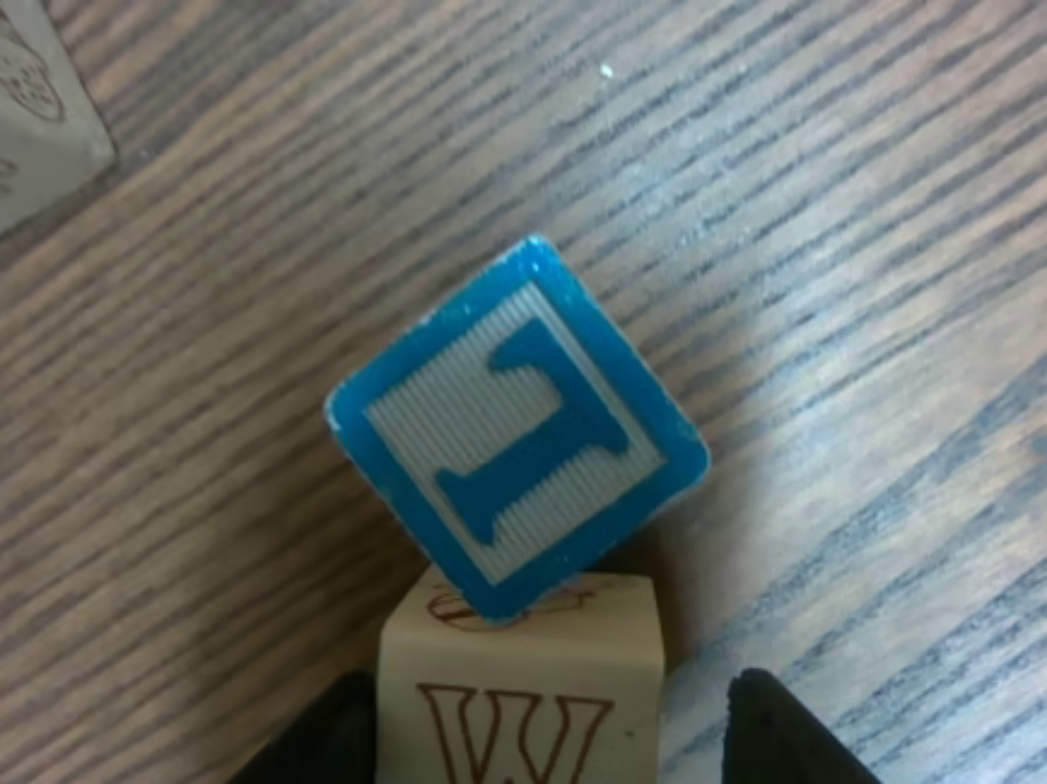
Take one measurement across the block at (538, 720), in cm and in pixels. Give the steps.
Real span ≈ 2.9 cm
Endpoints: (380, 716), (658, 724)
Span in pixels = √((658 - 380)² + (724 - 716)²) = 278 px
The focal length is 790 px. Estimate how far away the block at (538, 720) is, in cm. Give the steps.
Distance from the camera = focal length × real span / span in pixels = 790 × 2.9 / 278 = 8.2 cm
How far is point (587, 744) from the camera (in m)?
0.082
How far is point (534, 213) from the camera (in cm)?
10.6
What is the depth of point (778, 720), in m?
0.078
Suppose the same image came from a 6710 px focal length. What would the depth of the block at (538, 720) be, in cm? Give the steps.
Distance from the camera = focal length × real span / span in pixels = 6710 × 2.9 / 278 = 70.0 cm
